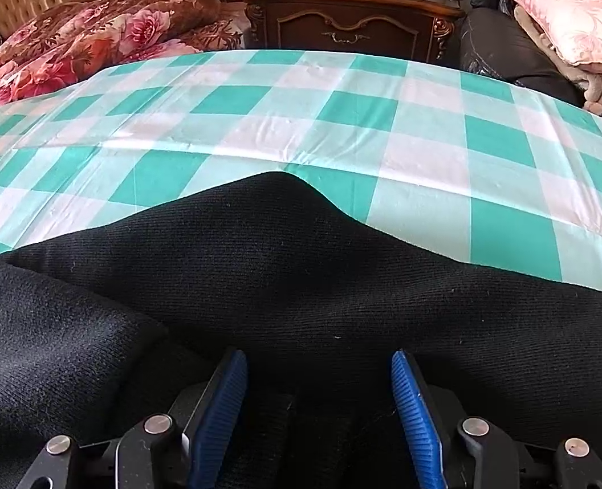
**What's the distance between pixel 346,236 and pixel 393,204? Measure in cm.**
6.4 cm

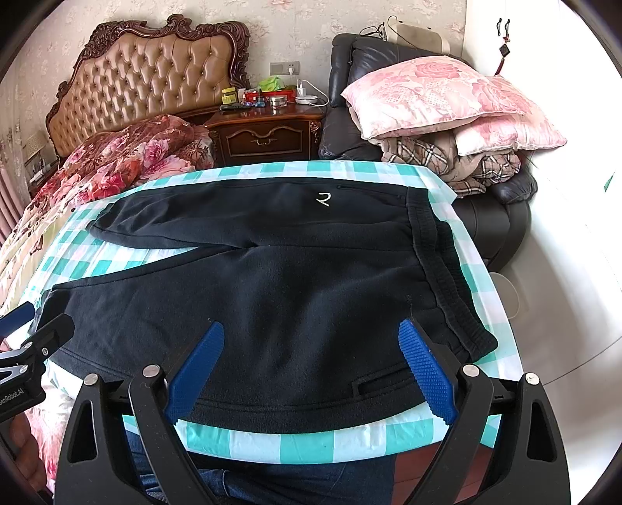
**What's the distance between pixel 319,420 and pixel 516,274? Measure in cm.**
107.7 cm

